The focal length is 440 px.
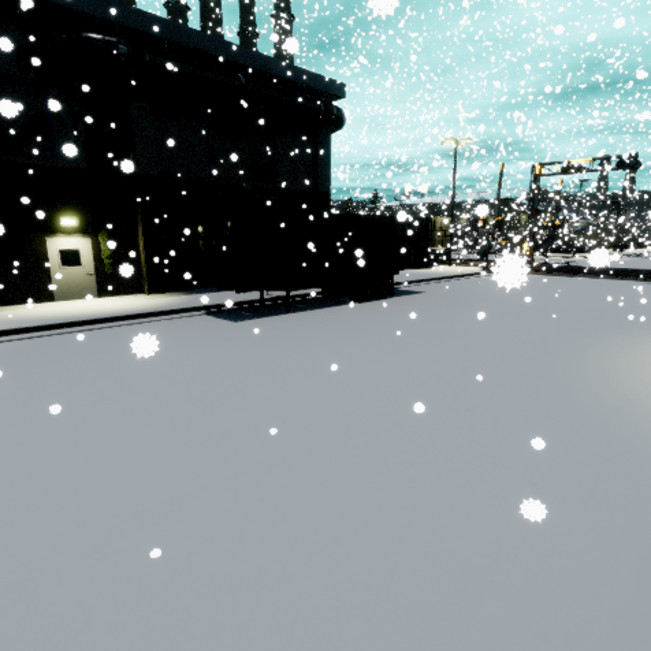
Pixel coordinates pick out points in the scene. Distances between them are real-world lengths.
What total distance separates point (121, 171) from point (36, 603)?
17920mm

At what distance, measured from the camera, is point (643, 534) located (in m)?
3.89

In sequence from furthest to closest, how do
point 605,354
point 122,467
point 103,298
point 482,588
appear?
1. point 103,298
2. point 605,354
3. point 122,467
4. point 482,588

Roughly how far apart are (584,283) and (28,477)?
28.0m

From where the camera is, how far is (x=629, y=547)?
3.72 metres

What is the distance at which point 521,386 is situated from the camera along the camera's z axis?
7970mm

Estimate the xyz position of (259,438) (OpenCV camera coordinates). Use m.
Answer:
(-0.89, 1.56, 6.08)

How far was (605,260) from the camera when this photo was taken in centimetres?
205

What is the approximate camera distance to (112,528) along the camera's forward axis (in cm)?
426

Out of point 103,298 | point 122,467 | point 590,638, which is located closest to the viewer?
point 590,638

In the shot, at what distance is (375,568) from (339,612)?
1.73ft

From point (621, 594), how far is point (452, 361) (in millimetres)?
6535

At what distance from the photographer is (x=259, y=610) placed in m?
3.24

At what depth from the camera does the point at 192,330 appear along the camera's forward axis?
13256mm

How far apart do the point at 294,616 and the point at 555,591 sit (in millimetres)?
2047

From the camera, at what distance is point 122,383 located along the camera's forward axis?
851cm

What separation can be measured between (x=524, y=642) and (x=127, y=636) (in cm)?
275

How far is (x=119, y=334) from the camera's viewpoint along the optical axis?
1278cm

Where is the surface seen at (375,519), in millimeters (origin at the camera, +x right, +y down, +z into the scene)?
(507, 1915, 4259)

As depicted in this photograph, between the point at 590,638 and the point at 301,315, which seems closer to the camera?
the point at 590,638

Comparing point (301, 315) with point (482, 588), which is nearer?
point (482, 588)

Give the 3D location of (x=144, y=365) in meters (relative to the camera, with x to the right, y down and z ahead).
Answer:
(-3.86, 0.88, 9.67)

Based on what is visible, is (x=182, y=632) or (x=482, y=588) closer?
(x=182, y=632)
